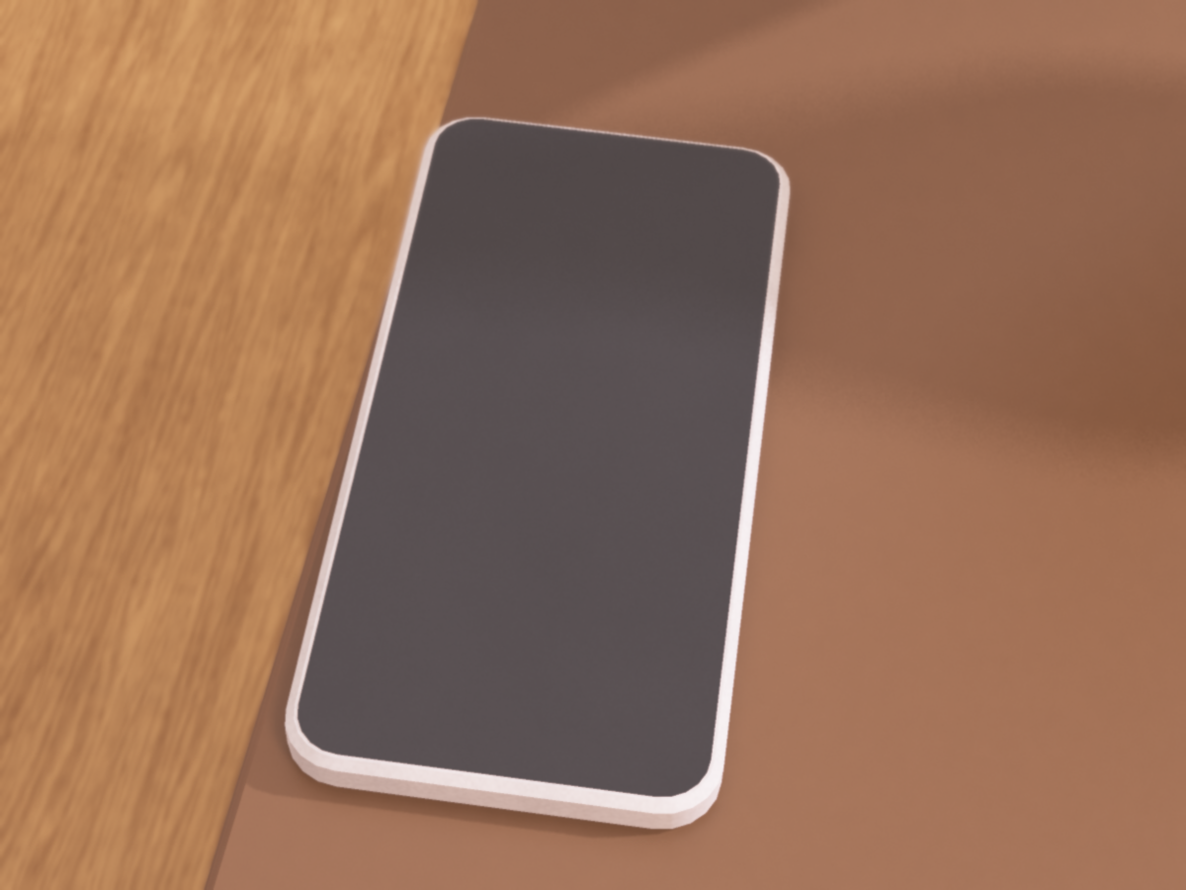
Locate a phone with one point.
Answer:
(551, 481)

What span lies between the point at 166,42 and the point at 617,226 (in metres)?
1.42

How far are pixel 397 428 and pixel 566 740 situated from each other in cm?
6.8

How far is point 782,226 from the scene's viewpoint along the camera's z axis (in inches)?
17.42

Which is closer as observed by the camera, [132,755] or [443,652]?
[443,652]

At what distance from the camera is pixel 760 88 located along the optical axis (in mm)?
475

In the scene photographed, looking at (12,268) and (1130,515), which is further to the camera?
(12,268)

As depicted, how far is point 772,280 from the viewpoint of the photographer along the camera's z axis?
0.43 m

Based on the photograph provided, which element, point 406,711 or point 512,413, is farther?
point 512,413

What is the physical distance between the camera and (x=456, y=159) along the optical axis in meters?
0.45

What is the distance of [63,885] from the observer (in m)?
1.37

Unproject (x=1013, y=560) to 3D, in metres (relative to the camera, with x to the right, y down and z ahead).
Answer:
(0.072, 0.020, 0.407)

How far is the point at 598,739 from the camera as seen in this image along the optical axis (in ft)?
1.23

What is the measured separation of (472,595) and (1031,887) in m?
0.10

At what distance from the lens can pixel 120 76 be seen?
5.802ft

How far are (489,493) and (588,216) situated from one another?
0.07 metres

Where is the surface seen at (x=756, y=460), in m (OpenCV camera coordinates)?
(0.028, 0.003, 0.410)

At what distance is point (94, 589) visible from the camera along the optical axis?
1493 millimetres
